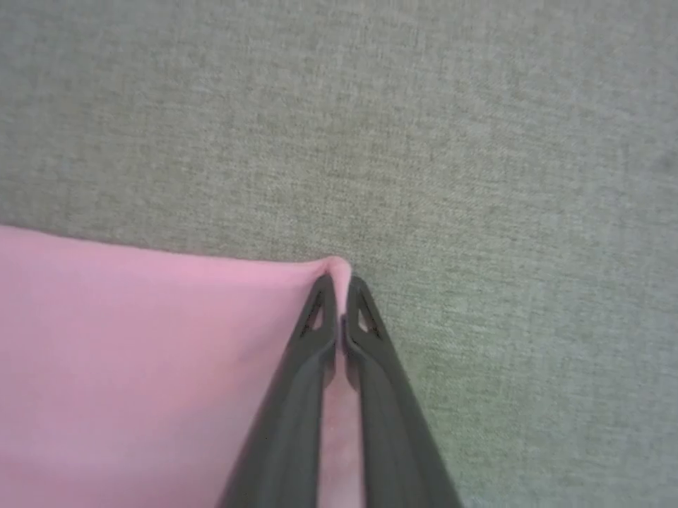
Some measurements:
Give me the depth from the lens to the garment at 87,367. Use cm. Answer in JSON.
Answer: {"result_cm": 9.2}
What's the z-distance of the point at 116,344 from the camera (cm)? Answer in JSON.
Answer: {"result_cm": 9.3}
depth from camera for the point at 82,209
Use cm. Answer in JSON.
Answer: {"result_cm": 9.3}
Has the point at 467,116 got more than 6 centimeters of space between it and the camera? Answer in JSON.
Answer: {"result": true}
